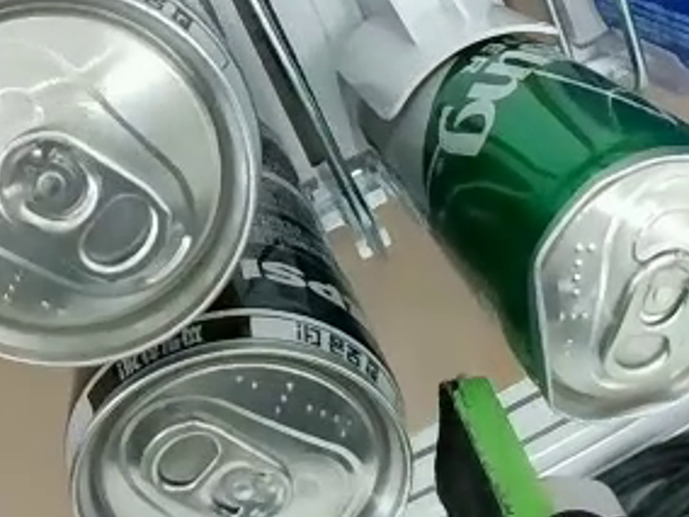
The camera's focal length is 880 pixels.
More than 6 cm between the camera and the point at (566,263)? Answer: yep
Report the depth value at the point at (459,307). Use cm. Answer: 31 cm
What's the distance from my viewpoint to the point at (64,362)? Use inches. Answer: 5 in
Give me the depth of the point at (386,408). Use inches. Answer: 5 in
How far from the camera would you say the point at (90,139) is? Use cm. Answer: 11 cm
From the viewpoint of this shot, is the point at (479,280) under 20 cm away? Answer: yep
